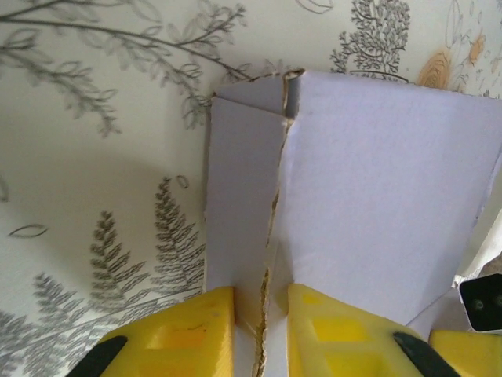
The paper box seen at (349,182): nearer than 20 mm to the end effector's fingertips?
(A) No (B) Yes
Answer:
(A)
